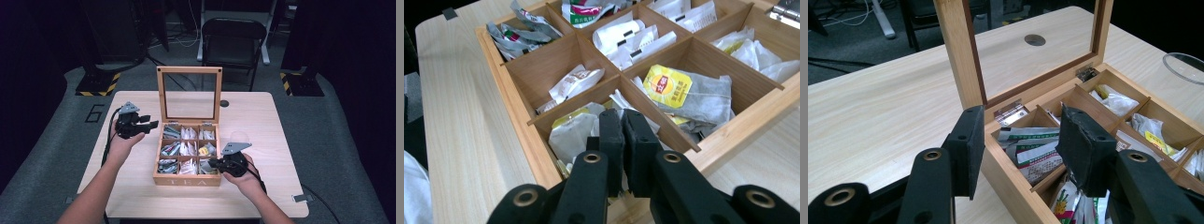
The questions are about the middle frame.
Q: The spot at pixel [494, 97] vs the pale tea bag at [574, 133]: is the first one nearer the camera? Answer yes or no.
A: no
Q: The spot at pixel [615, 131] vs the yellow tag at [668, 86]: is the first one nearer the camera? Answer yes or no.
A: yes
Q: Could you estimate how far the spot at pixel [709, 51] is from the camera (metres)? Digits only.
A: 0.151
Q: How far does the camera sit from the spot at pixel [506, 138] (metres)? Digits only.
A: 0.214
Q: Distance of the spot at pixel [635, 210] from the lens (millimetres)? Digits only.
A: 76
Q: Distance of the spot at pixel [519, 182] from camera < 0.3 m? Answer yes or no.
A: yes
